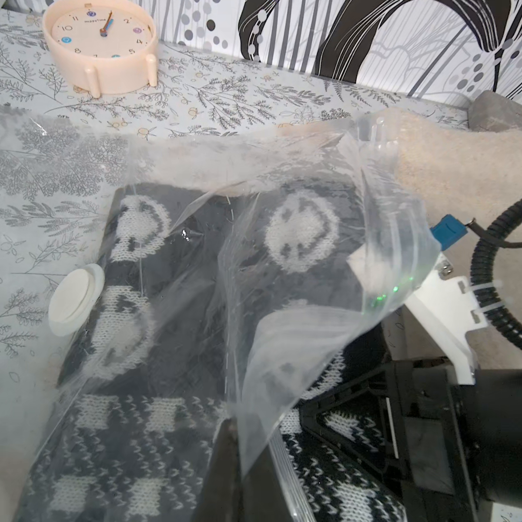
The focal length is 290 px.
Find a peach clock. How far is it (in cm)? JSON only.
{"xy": [102, 37], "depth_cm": 34.3}
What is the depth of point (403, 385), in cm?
15.5
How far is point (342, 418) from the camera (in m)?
0.193
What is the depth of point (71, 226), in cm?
27.0
